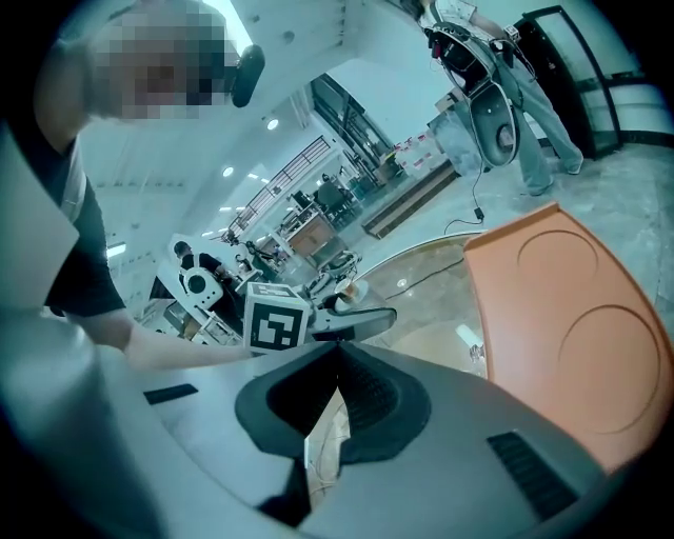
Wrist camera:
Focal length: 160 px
Order the point at (457,206) and the point at (365,223) by distance to the camera: which is closest? Reply in plain English. -> The point at (457,206), it seems.
Order the point at (388,180) and the point at (211,342) by distance to the camera: which is closest? Reply in plain English. -> The point at (211,342), it seems.
Order the point at (384,255) and the point at (320,234) by distance to the camera: which is closest? Reply in plain English. -> The point at (384,255), it seems.
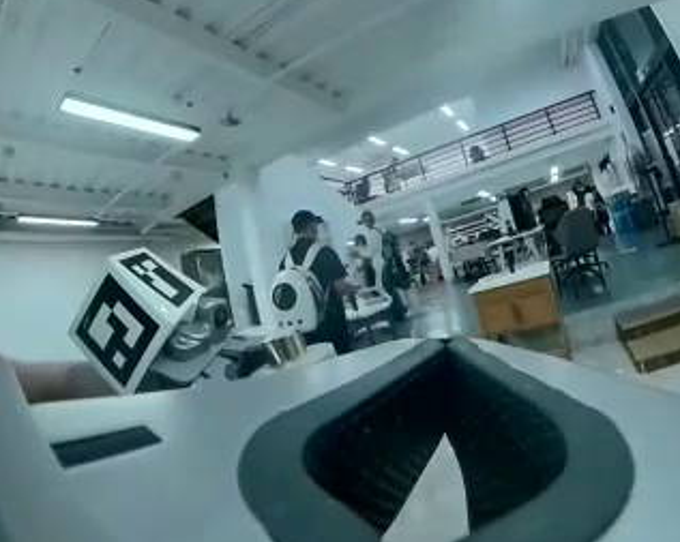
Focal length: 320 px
Order the point at (333,37) and the point at (241,292) by distance to the camera: which is closest? Reply in plain English. -> The point at (333,37), it seems.
Order the point at (153,303) and the point at (554,26) by distance to the camera: which is closest? Reply in plain English. -> The point at (153,303), it seems.
Order the point at (408,86) and the point at (659,328) by distance to the camera: which is closest? Reply in plain English. -> The point at (659,328), it seems.
